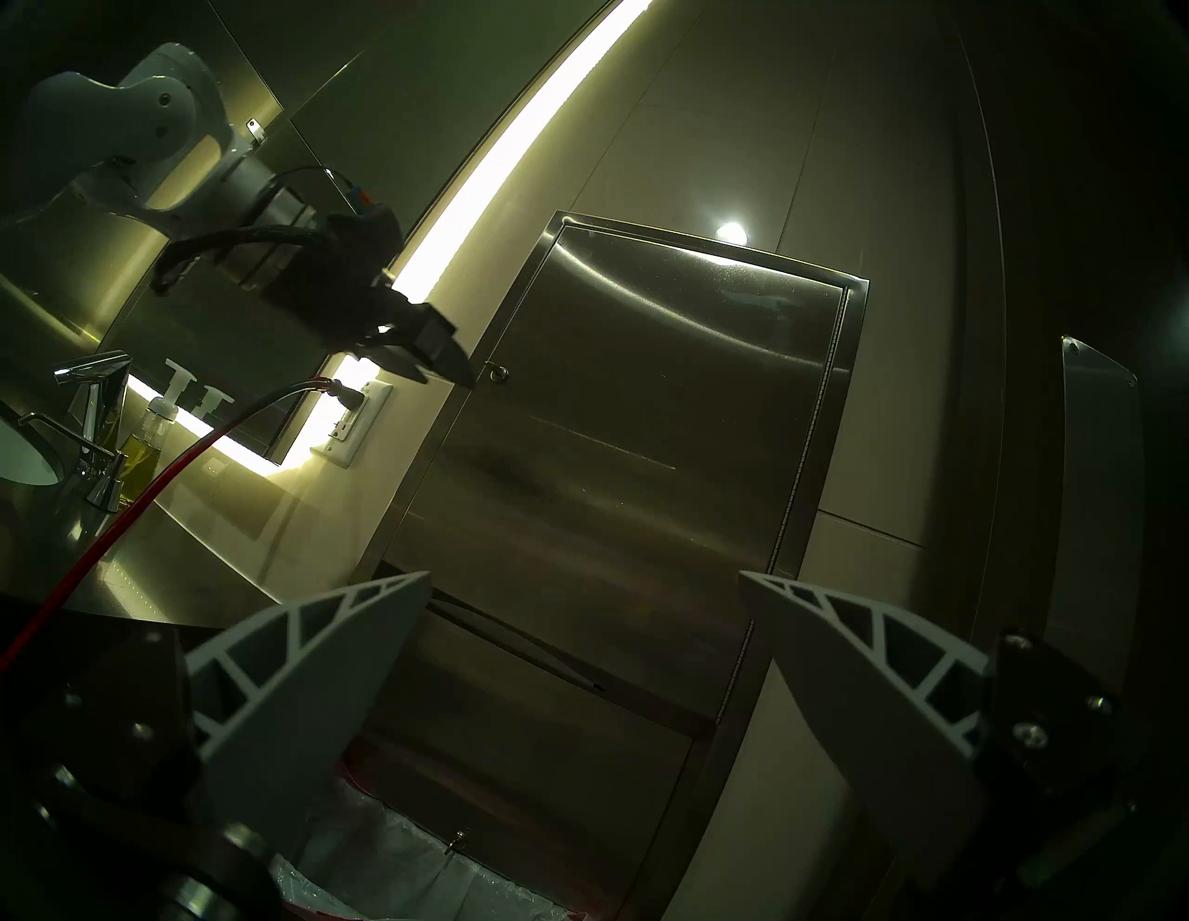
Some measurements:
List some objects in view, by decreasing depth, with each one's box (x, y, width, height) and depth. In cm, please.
white wall outlet: [311, 380, 81, 87], 55.8 cm
soap pump bottle: [120, 358, 76, 150], 50.8 cm
metal wall plate: [358, 213, 509, 704], 50.3 cm

